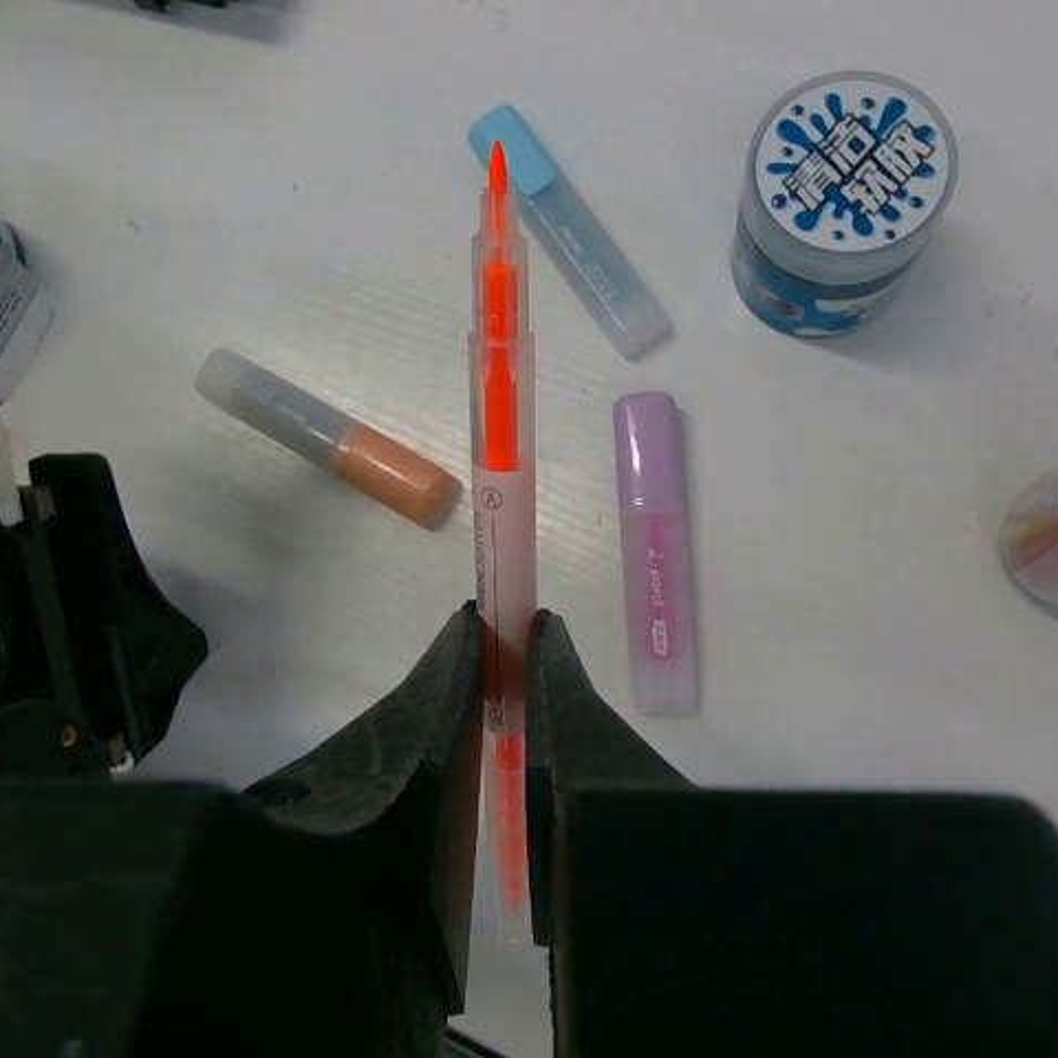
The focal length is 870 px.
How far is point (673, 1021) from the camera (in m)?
0.029
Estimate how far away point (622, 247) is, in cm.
34.7
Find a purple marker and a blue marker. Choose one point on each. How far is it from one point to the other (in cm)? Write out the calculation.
Purple marker: at (653, 552), depth ≈ 31.4 cm
Blue marker: at (567, 232), depth ≈ 33.8 cm
Difference across the image ≈ 12.8 cm
Depth difference = 33.8 − 31.4 = 2.4 cm
Straight-line distance = √(difference across the image² + depth difference²) = √(12.8² + 2.4²) = 13.0 cm
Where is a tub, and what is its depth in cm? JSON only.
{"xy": [843, 203], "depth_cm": 26.5}
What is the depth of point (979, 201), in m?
0.328
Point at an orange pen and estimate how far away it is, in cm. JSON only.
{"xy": [499, 419], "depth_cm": 13.1}
